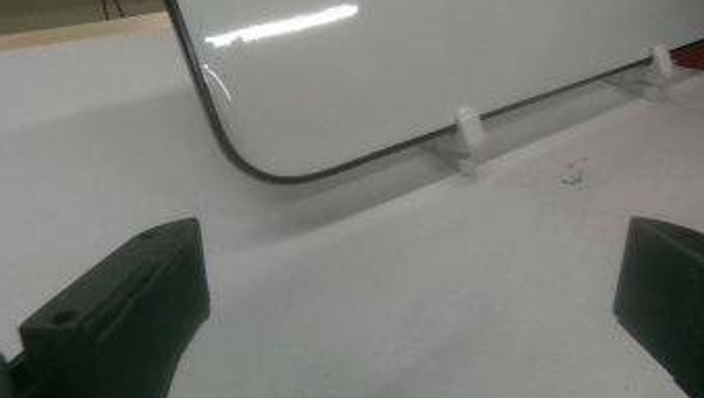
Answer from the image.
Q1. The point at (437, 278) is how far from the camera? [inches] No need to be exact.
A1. 7

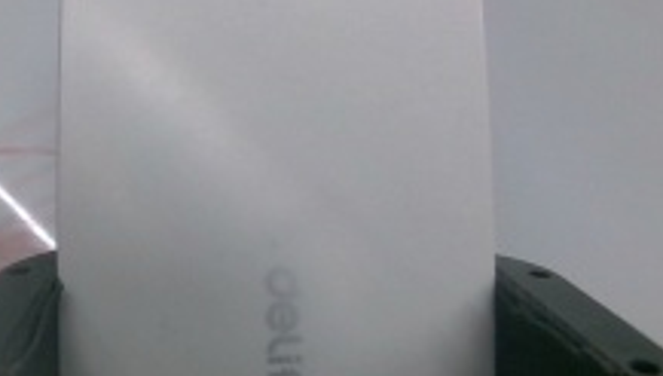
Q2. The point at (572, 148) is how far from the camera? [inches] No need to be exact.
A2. 7

